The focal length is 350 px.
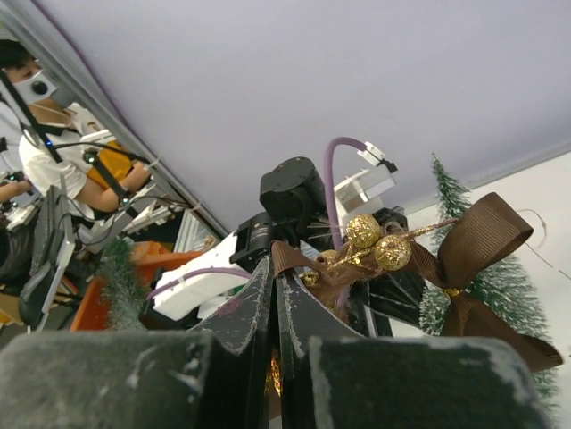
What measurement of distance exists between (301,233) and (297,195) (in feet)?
0.210

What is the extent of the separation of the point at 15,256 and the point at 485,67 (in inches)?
98.54

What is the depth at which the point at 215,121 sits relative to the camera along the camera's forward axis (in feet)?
2.256

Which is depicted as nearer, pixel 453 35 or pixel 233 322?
pixel 233 322

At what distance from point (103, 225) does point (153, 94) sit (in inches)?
11.93

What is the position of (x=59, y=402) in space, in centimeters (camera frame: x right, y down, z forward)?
(-1.9, 1.6, 3.0)

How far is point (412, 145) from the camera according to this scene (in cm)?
72.9

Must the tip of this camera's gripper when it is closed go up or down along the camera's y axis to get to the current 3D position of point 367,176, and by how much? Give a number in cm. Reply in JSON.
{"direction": "up", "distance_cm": 5.7}

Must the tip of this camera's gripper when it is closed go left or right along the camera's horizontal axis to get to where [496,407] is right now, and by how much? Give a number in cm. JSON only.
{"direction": "right", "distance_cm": 2.2}

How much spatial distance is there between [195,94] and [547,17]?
611 millimetres

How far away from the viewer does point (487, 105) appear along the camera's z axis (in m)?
0.672

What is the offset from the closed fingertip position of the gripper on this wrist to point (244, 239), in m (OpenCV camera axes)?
(-0.051, 0.010, 0.316)

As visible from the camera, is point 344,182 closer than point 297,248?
Yes

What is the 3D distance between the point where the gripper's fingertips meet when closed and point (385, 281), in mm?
239

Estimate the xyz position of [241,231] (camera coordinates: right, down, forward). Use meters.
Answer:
(-0.060, 0.020, 0.474)

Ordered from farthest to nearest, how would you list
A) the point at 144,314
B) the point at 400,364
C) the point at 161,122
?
the point at 161,122
the point at 144,314
the point at 400,364

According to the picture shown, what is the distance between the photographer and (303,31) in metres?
0.579

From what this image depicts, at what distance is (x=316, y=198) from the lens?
38.6 centimetres

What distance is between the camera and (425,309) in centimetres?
33.4

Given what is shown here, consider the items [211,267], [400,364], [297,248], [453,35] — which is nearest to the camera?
[400,364]

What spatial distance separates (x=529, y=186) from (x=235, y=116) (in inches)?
22.86

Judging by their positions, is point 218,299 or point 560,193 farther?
point 560,193

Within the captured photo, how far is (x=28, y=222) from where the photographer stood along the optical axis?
2289 mm

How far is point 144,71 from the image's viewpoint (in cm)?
61.7

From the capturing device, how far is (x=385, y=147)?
0.733 m

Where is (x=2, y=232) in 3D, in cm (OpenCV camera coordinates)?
(-182.2, 9.9, 222.3)

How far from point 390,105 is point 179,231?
81.5 cm
